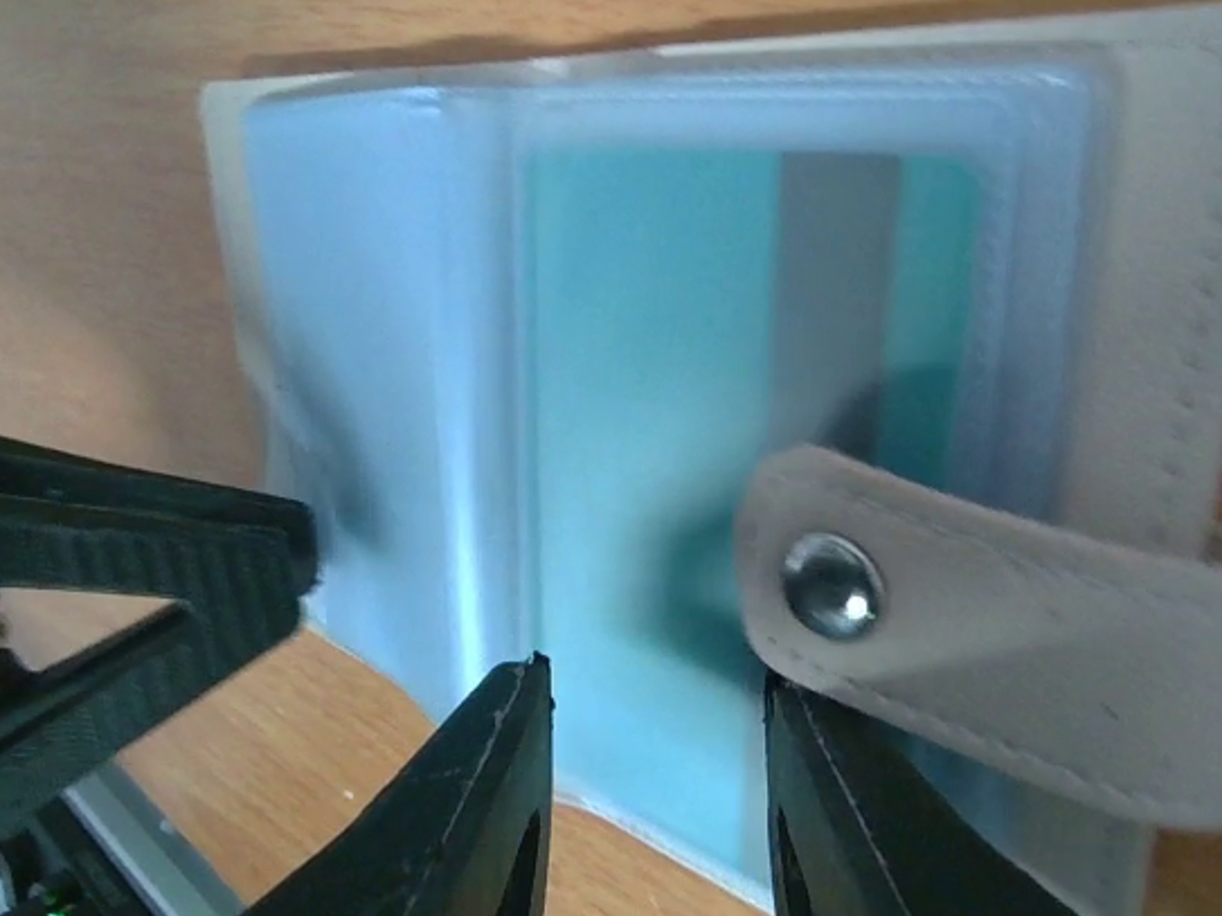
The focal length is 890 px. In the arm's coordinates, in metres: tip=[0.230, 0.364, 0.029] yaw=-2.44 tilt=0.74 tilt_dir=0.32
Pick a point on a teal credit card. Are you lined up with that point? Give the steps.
Teal credit card: pixel (737, 307)
Spot straight below the gripper: (713, 675)
Gap right in the picture ≈ 0.003 m
Gap up in the picture ≈ 0.042 m
Picture right, in the arm's axes = (cos(yaw), sin(yaw)) = (cos(-2.44), sin(-2.44)) = (-0.764, -0.645)
Picture up, in the arm's axes = (-sin(yaw), cos(yaw)) = (0.645, -0.764)
Move = gap right · picture right + gap up · picture up = 0.003 · (-0.764, -0.645) + 0.042 · (0.645, -0.764) = (0.025, -0.034) m
New position = tip + move = (0.230, 0.364) + (0.025, -0.034) = (0.255, 0.330) m
Distance to move = √(0.025² + (-0.034)²) = 0.042 m
Lined up (within 0.02 m)? 0.042 ≥ 0.02, so no
